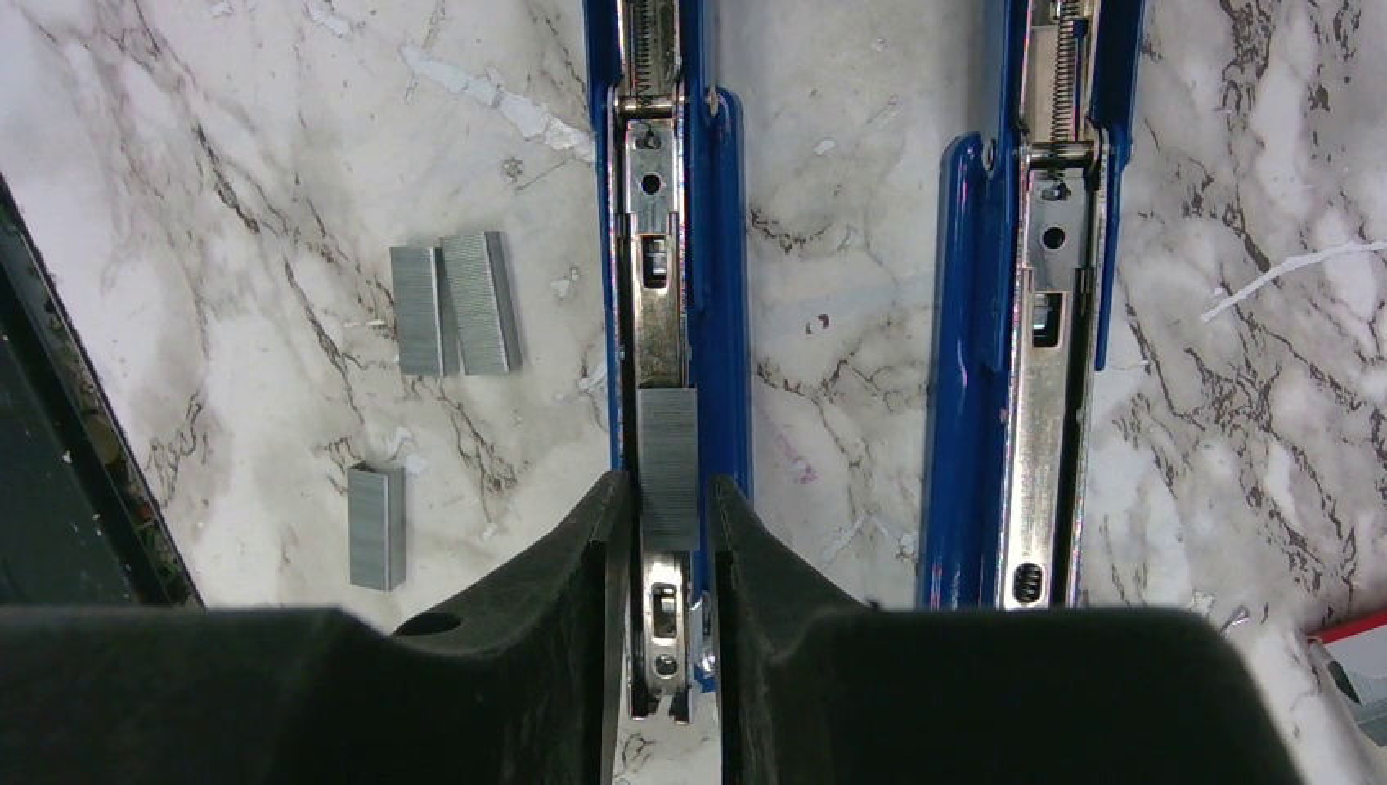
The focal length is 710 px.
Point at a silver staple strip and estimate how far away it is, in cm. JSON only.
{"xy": [373, 486], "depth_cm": 19.4}
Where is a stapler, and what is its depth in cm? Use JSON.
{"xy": [1032, 170], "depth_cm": 13.2}
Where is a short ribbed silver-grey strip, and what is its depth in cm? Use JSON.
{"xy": [475, 260], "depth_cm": 17.4}
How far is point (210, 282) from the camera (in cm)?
19.5
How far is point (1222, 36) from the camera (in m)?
0.143
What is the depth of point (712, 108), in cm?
14.4
